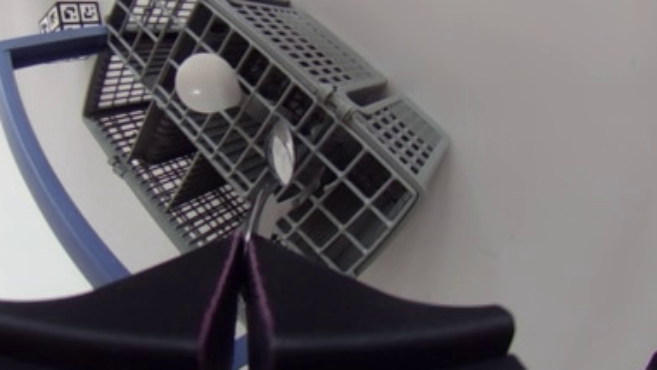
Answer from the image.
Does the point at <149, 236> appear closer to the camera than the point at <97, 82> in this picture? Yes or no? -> no
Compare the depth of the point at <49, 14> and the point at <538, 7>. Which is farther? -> the point at <49, 14>
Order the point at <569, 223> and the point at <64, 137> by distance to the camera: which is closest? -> the point at <569, 223>
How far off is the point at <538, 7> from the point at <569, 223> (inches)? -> 5.8 in
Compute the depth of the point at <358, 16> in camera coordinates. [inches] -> 10.6 in
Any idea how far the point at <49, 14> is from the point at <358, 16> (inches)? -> 14.4 in
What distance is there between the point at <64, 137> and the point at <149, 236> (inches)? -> 8.8 in
